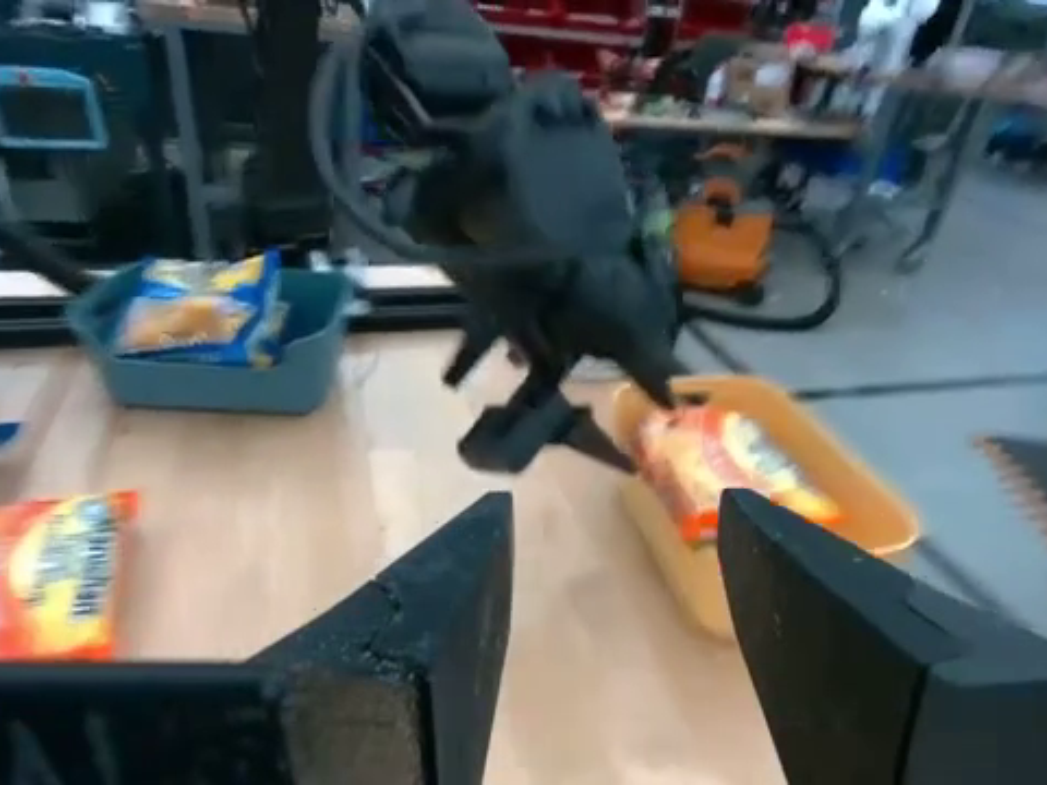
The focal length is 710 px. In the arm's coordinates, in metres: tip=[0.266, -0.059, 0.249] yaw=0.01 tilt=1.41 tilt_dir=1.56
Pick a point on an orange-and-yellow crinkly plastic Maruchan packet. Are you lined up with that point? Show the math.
Orange-and-yellow crinkly plastic Maruchan packet: at (7, 585)
Going straight down, the gripper lands: below the picture
Gap right in the picture ≈ -0.273 m
Gap up in the picture ≈ 0.184 m
Picture right, in the arm's axes = (cos(yaw), sin(yaw)) = (cos(0.01), sin(0.01)) = (1.000, 0.010)
Picture up, in the arm's axes = (-sin(yaw), cos(yaw)) = (-0.010, 1.000)
Move = gap right · picture right + gap up · picture up = -0.273 · (1.000, 0.010) + 0.184 · (-0.010, 1.000) = (-0.275, 0.181) m
Goal = tip + move = (0.266, -0.059) + (-0.275, 0.181) = (-0.009, 0.122) m
Distance to move = √((-0.275)² + 0.181²) = 0.329 m
Lined up (within 0.02 m)? 0.329 ≥ 0.02, so no
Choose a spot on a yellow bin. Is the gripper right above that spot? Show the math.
Yellow bin: at (880, 526)
Going straight down, the gripper lands: below the picture
Gap right in the picture ≈ 0.212 m
Gap up in the picture ≈ 0.249 m
Picture right, in the arm's axes = (cos(yaw), sin(yaw)) = (cos(0.01), sin(0.01)) = (1.000, 0.010)
Picture up, in the arm's axes = (-sin(yaw), cos(yaw)) = (-0.010, 1.000)
Move = gap right · picture right + gap up · picture up = 0.212 · (1.000, 0.010) + 0.249 · (-0.010, 1.000) = (0.210, 0.251) m
Goal = tip + move = (0.266, -0.059) + (0.210, 0.251) = (0.476, 0.192) m
Distance to move = √(0.210² + 0.251²) = 0.327 m
Lined up (within 0.02 m)? 0.327 ≥ 0.02, so no
